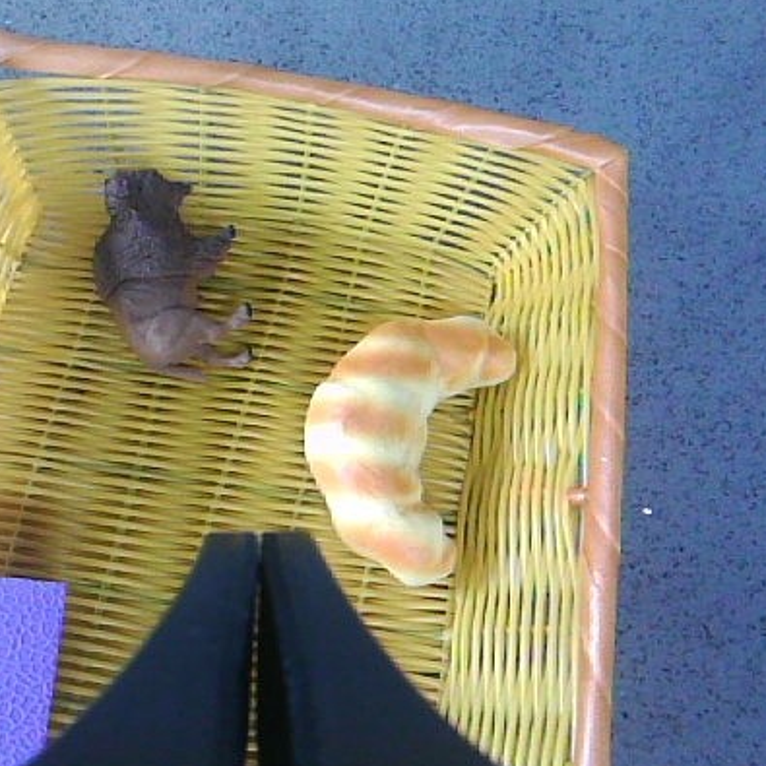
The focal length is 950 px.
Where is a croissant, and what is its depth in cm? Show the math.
Position in the image: (365, 439)
Edge pixels: (360, 553), (432, 320)
Span in pixels = sqrt((432 - 360)^2 + (553 - 320)^2) = 244 px
Physical span ≈ 9.9 cm
Distance = focal length * physical span / span in pixels = 950 * 9.9 / 244 = 38.5 cm
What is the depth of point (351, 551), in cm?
38.9
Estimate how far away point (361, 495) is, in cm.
36.4
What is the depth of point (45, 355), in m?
0.411
